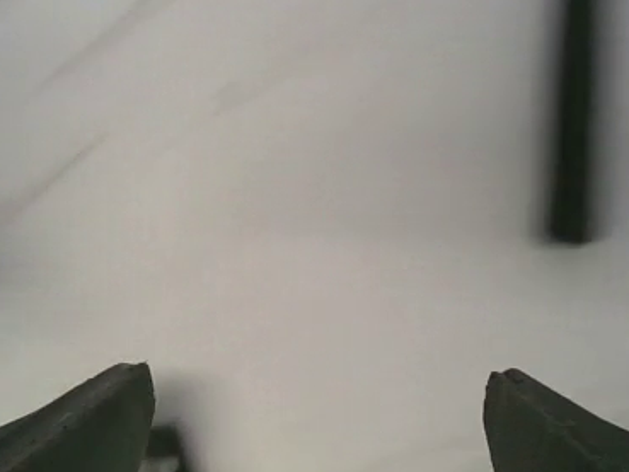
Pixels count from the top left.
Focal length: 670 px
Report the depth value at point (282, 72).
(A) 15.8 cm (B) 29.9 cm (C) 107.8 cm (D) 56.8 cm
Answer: (B) 29.9 cm
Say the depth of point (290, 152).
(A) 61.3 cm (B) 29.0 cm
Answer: (B) 29.0 cm
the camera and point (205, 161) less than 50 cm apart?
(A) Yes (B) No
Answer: (A) Yes
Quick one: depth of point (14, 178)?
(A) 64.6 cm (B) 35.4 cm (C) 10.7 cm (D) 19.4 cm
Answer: (B) 35.4 cm
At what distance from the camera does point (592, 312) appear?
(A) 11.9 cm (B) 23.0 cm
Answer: (B) 23.0 cm
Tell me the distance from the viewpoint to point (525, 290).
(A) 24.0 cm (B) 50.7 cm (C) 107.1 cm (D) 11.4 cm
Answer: (A) 24.0 cm
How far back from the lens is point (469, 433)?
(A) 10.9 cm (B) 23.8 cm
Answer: (B) 23.8 cm
